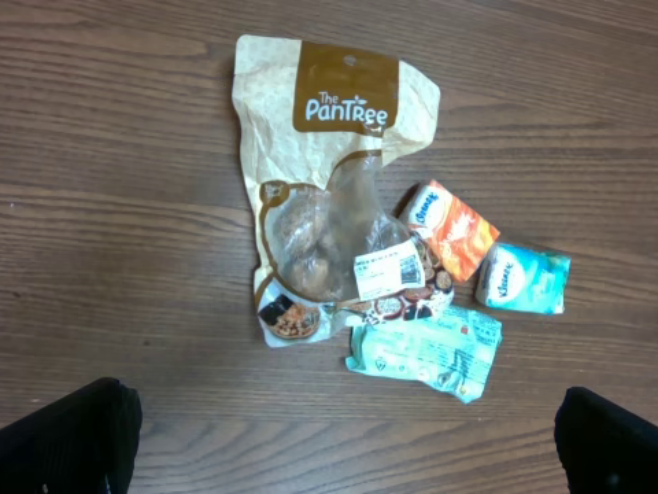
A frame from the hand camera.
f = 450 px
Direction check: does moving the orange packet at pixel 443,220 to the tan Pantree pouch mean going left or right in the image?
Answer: left
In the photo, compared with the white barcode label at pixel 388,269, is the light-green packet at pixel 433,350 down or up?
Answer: down
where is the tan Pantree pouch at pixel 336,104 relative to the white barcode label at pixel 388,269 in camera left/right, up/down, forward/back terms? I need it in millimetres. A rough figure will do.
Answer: 36 left, 107 up, 22 back
